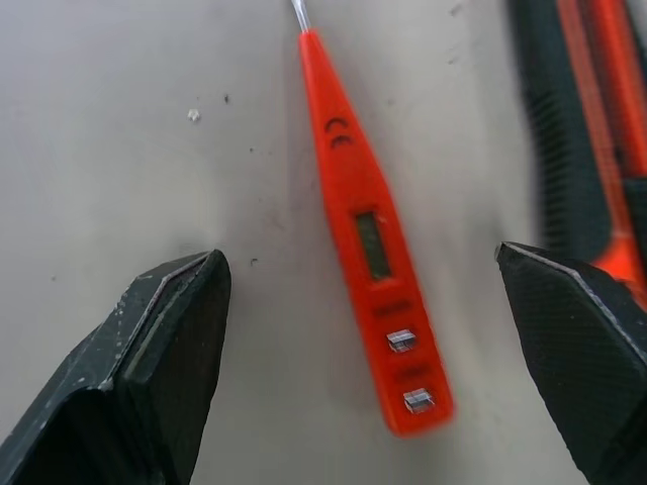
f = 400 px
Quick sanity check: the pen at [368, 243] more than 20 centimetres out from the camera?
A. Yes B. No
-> B
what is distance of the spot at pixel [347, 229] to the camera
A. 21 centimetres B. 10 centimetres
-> B
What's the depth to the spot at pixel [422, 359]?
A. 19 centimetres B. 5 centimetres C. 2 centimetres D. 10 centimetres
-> D
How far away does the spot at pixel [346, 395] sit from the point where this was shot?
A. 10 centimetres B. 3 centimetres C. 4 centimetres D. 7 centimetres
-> A
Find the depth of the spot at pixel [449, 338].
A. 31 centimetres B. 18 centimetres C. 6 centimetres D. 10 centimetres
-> D
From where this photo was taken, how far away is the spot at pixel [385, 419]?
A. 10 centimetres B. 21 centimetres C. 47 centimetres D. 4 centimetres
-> A
